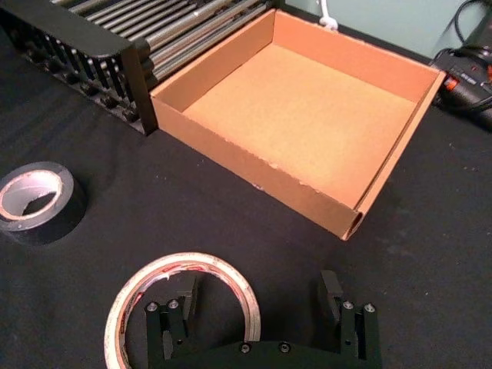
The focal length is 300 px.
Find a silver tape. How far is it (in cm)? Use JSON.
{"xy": [59, 212], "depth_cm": 20.9}
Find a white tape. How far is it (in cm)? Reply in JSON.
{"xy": [181, 264], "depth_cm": 21.0}
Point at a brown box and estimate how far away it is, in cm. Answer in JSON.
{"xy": [247, 165], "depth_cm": 23.8}
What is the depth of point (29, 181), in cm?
22.8
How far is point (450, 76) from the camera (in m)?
0.295
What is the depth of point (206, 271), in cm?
21.1
